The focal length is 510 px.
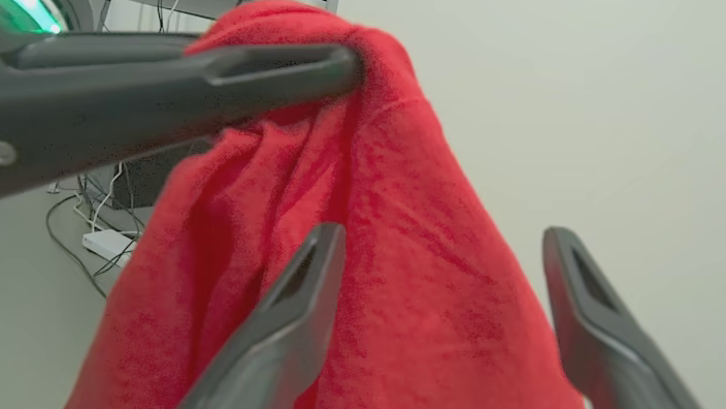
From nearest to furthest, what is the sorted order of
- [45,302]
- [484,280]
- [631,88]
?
[484,280] < [631,88] < [45,302]

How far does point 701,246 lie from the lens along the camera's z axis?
538 mm

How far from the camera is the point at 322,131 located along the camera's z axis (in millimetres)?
122

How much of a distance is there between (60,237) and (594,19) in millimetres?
1609

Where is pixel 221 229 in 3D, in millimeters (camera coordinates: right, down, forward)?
(-31, 6, 119)

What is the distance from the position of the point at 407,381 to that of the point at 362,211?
0.126ft

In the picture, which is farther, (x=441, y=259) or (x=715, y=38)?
(x=715, y=38)

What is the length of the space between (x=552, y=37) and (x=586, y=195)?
21.1 cm

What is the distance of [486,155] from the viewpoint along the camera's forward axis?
2.319 feet

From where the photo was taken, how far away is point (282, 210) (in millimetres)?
121

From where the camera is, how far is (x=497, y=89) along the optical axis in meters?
0.688

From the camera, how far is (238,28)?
0.377 ft

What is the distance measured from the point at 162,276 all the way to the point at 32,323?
50.48 inches

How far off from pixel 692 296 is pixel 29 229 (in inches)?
69.75

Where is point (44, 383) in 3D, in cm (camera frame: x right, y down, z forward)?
(-57.8, 32.8, 100.3)

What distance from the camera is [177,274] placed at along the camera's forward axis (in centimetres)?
11.9

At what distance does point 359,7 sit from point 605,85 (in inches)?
16.45

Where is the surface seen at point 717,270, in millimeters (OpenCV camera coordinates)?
(411, 77, 529)

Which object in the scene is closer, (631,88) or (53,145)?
(53,145)

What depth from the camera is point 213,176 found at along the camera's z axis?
12.1cm

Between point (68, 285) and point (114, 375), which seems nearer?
point (114, 375)

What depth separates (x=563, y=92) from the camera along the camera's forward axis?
24.76 inches

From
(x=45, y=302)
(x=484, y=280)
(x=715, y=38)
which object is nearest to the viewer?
(x=484, y=280)
